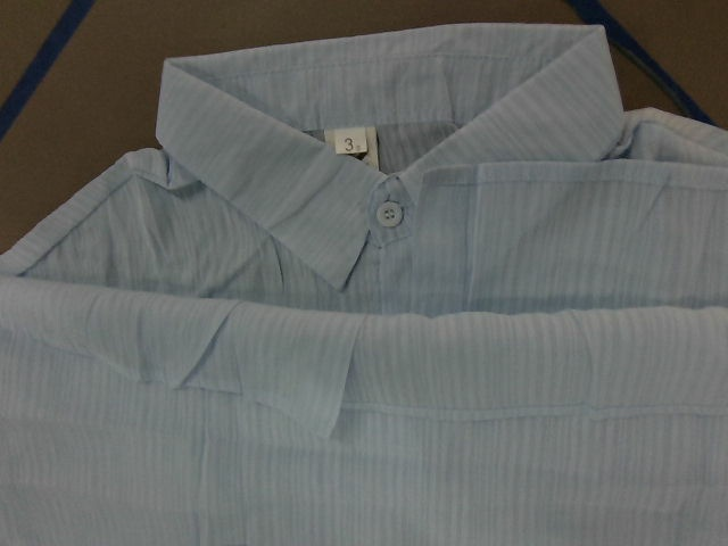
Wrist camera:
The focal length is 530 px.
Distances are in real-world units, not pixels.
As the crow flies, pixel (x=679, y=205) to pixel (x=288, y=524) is 259mm.
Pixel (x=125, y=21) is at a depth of 258mm.
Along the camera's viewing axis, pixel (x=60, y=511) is 318mm out.
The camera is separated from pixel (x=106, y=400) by 299mm.
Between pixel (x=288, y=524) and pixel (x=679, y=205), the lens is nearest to pixel (x=679, y=205).
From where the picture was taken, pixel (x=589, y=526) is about 264mm away.
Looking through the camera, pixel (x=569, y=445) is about 258mm away.
